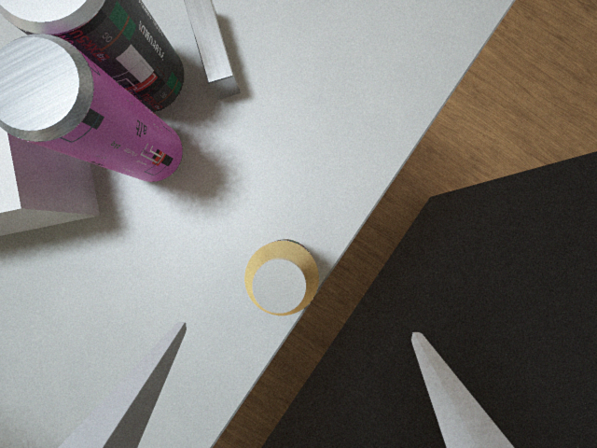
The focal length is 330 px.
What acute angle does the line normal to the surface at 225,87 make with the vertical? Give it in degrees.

90

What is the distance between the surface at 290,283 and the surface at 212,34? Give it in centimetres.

20.9

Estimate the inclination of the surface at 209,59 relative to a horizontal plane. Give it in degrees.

0

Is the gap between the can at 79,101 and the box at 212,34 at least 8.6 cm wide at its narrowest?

no

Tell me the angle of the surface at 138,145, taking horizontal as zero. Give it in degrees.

90

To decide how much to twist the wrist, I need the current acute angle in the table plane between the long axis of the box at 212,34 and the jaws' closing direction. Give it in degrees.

71

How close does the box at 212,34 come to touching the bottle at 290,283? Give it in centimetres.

13.4

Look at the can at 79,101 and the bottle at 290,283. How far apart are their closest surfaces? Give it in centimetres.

10.3

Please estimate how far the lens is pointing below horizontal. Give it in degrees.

88

